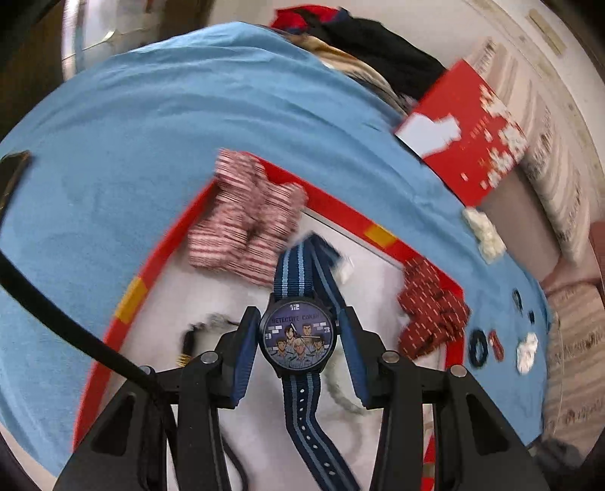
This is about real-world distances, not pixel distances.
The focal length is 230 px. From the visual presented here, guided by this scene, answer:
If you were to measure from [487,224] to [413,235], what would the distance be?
0.218 metres

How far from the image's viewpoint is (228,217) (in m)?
0.127

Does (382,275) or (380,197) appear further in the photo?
(380,197)

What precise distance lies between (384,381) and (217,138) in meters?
0.223

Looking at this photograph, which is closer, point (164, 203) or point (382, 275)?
point (164, 203)

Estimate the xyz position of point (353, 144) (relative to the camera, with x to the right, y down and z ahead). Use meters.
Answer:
(0.069, -0.142, 0.275)

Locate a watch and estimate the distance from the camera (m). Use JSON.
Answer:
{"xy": [299, 340], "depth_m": 0.103}

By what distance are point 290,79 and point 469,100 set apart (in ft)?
1.082

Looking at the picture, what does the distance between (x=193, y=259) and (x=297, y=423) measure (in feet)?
0.346

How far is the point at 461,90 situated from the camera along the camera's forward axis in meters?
0.267

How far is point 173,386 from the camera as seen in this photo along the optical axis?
6.4cm

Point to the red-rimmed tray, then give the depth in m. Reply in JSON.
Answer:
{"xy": [159, 264], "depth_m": 0.113}

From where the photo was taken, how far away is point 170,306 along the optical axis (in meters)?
0.117

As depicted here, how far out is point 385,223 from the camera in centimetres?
23.4

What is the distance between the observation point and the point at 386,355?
77 mm

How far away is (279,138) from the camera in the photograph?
224 mm

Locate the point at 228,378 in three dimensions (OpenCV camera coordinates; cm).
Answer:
(-2.5, 4.4, 7.0)

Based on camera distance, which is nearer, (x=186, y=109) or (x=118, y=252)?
(x=118, y=252)

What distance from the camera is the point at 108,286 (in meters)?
0.105
